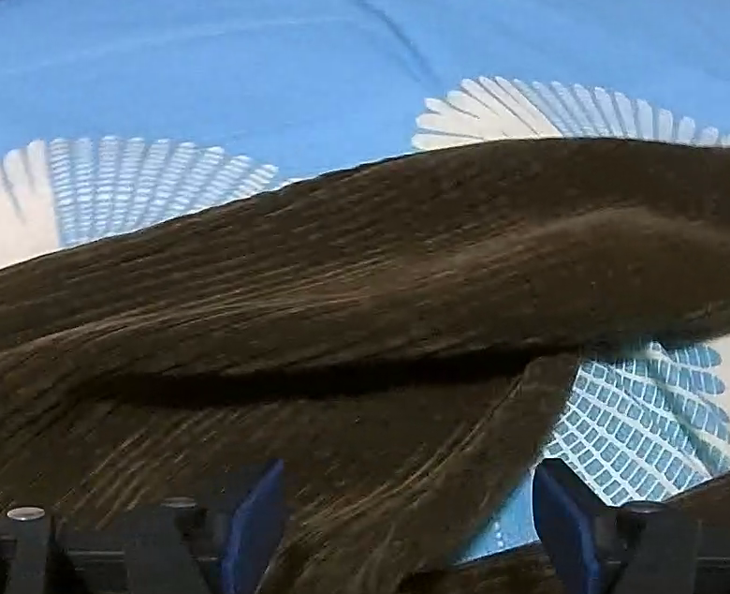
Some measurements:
> please estimate depth for the spot at 632,419
1) 25.1 cm
2) 42.9 cm
1)
> If you stretched a string from the spot at 136,356 straight to the spot at 254,100, how long would it be?
1) 22.9 cm
2) 13.5 cm
3) 7.9 cm
1)
> So how far away from us is the spot at 254,100 in this picture?
1) 39.0 cm
2) 79.4 cm
3) 9.4 cm
4) 19.2 cm
1)
> Please tell me the depth of the spot at 203,158 as seen from the camera.
1) 34.9 cm
2) 59.5 cm
1)
> Which has more distance from the camera: the spot at 525,34 or the spot at 606,392?
1) the spot at 525,34
2) the spot at 606,392
1)
> What distance is there between the spot at 579,66 and the spot at 203,158?
1) 41.3 cm
2) 27.3 cm
2)
> Who's farther from the camera here, the spot at 579,66 or the spot at 136,356?
1) the spot at 136,356
2) the spot at 579,66
2)
